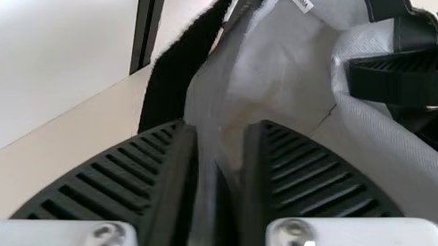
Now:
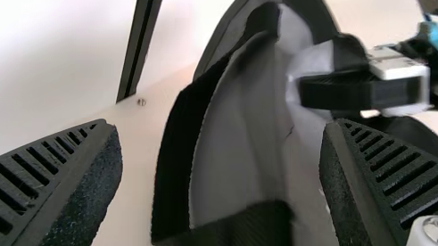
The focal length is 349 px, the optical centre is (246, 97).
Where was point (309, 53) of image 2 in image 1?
[362, 29]
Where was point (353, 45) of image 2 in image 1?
[426, 22]
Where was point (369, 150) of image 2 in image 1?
on the gripper
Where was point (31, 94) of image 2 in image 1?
[34, 74]
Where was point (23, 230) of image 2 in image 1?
on the gripper
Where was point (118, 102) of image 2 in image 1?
[131, 74]
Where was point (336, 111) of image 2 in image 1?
[397, 104]
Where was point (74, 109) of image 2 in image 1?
[84, 85]
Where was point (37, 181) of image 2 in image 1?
on the gripper
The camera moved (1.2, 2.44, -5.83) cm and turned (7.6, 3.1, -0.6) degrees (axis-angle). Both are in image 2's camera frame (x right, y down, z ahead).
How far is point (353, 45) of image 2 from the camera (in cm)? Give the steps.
Match in image 1: (426, 22)
Lens distortion: small
Without the rotation = (426, 22) rotated by (-7.6, -3.1, 0.6) degrees = (400, 72)
Disparity in x = 400 - 353 = 47 px
Pixels from centre = 400 - 246 = 154 px
Depth = (focal length × move right - pixels from centre × move ahead) / disparity = (349 × 1.2 - 154 × (-5.83)) / 47 = (418.8 - (-897.82)) / 47 = 1316.62 / 47 = 28.0 cm
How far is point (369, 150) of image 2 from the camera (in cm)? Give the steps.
Match in image 1: it moves with the camera, so can't triangulate
Depth ≈ 10.0 cm
